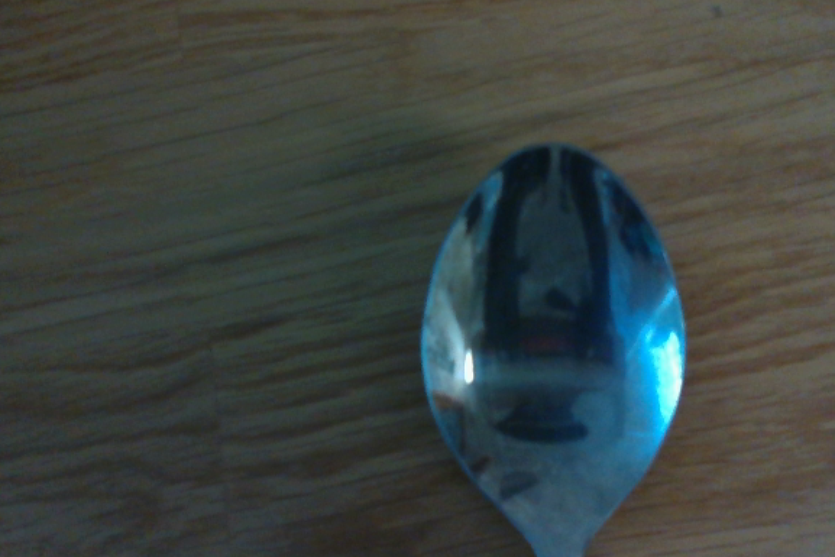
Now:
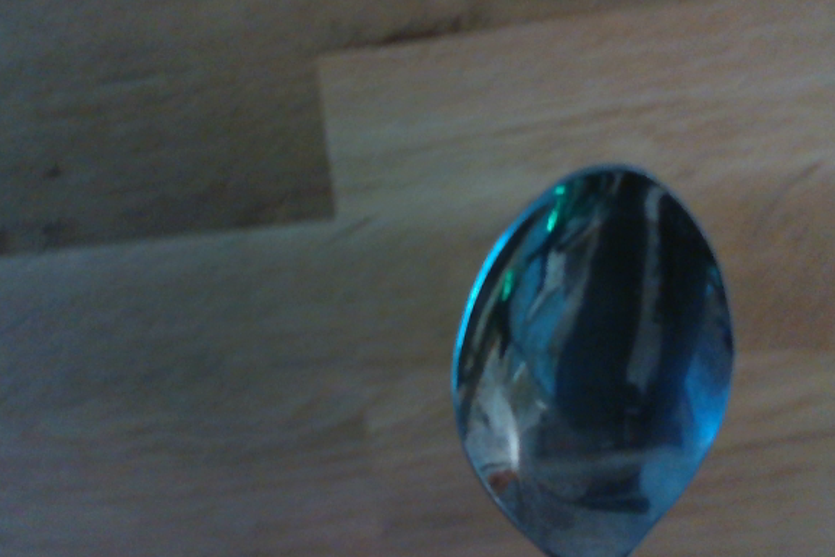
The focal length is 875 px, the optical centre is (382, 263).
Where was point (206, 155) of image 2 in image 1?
out of view
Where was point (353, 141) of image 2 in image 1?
out of view
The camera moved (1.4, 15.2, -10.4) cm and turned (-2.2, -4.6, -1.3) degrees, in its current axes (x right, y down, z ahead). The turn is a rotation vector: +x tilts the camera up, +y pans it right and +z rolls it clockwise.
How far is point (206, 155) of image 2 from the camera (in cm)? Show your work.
In image 1: out of view, so can't triangulate
Depth by eye ~ 23.3 cm
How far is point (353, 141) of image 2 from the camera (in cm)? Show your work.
In image 1: out of view, so can't triangulate
Depth by eye ~ 22.9 cm
